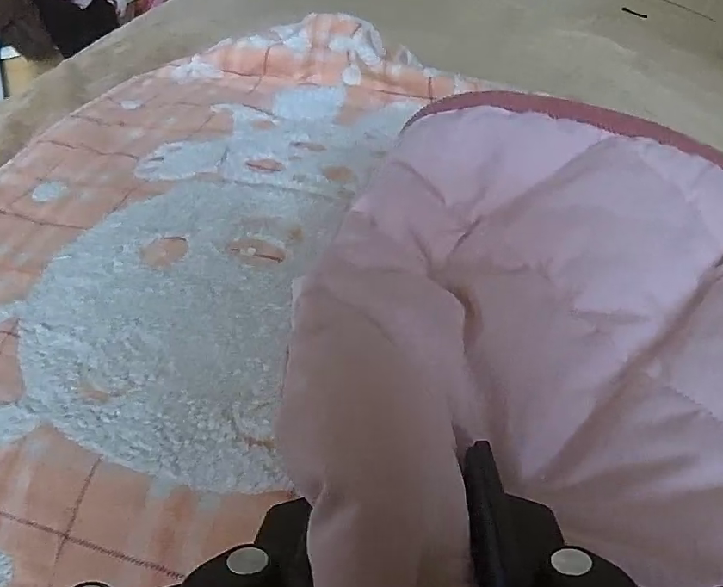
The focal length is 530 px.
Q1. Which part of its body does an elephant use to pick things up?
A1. Its trunk

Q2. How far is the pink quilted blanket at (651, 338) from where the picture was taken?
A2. ~136 mm.

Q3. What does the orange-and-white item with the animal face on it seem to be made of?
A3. Soft, fluffy fabric

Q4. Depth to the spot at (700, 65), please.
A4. ~919 mm.

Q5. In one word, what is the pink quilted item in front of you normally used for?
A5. Warmth

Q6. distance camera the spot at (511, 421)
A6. ~121 mm.

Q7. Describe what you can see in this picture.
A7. A pink quilted blanket, bunched up between your dark gripper fingers, partly covers an orange-and-white plaid blanket with a cartoon animal design, all on a beige surface.

